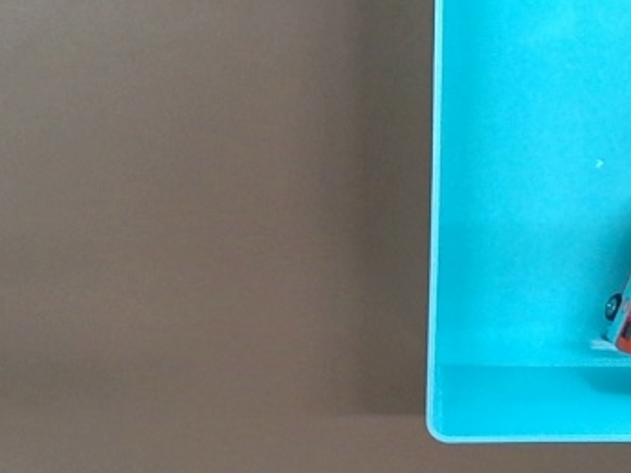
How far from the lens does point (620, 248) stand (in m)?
0.496

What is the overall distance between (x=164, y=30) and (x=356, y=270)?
20.9cm

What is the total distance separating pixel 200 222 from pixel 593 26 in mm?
298

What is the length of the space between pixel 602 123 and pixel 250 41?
24.4cm

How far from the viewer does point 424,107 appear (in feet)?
1.600

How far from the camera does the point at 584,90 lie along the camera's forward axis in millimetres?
476

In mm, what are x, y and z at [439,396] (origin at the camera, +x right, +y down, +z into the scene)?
(84, 109, 470)

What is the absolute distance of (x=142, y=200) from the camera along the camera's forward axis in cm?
51.8

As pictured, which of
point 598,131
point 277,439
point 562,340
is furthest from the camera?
point 277,439

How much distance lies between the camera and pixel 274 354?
53.4 cm

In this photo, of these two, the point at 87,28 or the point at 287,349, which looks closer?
the point at 87,28

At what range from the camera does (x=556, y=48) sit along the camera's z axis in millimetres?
472

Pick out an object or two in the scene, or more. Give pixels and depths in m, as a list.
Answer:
- blue box (617, 426): 0.429 m

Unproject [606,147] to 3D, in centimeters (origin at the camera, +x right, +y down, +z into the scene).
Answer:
(20.0, -6.1, 48.3)

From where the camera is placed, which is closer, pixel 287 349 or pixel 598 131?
pixel 598 131

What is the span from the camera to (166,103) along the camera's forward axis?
19.78 inches

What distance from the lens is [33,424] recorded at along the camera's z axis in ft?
1.849

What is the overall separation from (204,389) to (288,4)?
28.5 centimetres
